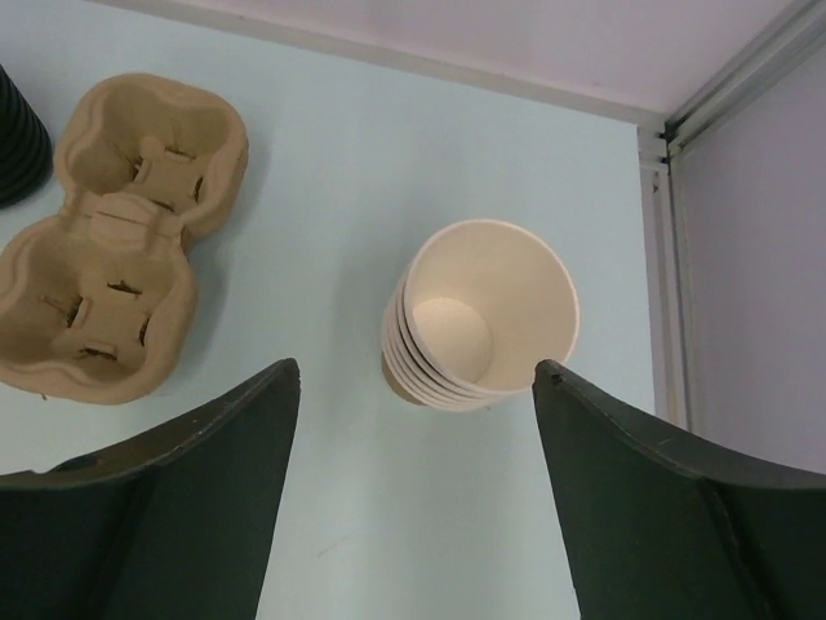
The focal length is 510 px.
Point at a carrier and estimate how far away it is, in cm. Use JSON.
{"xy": [116, 233], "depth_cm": 29.7}
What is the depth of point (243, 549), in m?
0.104
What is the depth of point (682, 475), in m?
0.067
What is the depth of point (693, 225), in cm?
50.7
